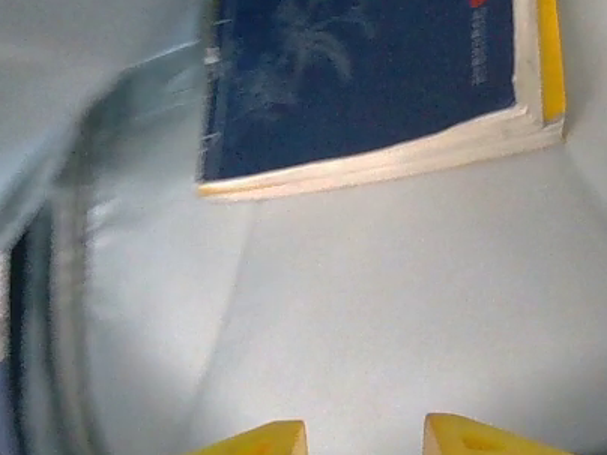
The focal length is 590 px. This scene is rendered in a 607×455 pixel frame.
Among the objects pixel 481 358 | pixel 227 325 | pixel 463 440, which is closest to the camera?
pixel 463 440

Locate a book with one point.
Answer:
(374,27)

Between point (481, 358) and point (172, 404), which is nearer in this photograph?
point (481, 358)

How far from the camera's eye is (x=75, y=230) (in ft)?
1.043

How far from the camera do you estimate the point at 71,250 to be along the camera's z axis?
12.46 inches

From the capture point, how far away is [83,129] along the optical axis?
31.7cm

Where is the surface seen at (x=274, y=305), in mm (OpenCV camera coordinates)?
(-11, 31, 240)

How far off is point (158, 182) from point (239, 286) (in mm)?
78

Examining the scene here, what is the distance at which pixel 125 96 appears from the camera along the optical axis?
0.315 m

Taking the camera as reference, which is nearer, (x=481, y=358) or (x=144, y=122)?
(x=481, y=358)

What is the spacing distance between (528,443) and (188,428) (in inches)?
7.97

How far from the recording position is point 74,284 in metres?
0.313

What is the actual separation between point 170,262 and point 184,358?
0.046m

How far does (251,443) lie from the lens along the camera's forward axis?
8.4cm

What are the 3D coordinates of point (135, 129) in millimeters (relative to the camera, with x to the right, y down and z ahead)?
(-86, -50, 311)

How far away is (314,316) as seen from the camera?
0.225 metres

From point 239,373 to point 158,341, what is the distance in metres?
0.052

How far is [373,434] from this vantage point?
20.0cm
